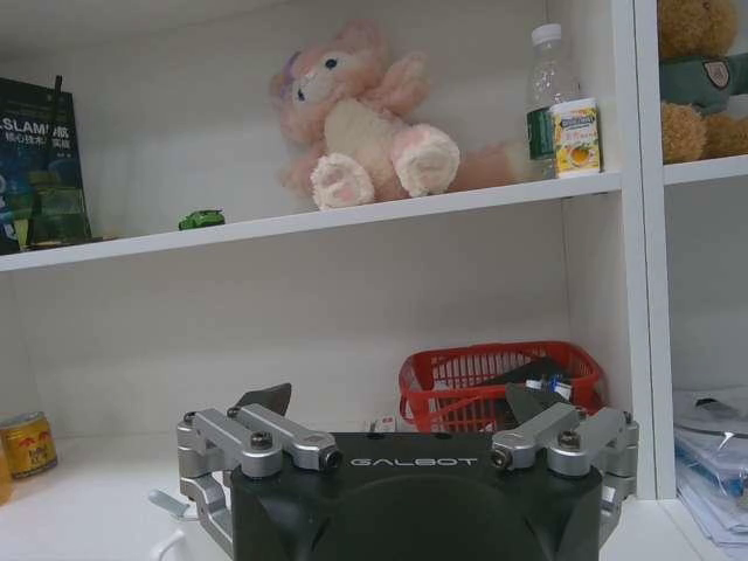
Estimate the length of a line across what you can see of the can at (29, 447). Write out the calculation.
Real size ~ 9.6 cm
Edge pixels: (19, 415), (38, 473)
Size in pixels = sqrt((38 - 19)**2 + (473 - 415)**2) = 61 px
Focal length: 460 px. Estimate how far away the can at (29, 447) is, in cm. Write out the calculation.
Depth = focal length * real size / size in pixels = 460 * 9.6 / 61 = 72.4 cm
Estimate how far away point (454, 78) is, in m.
0.670
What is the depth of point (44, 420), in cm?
74.0
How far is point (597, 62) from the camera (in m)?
0.470
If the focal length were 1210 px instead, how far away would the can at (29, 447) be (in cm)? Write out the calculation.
Depth = focal length * real size / size in pixels = 1210 * 9.6 / 61 = 190.4 cm
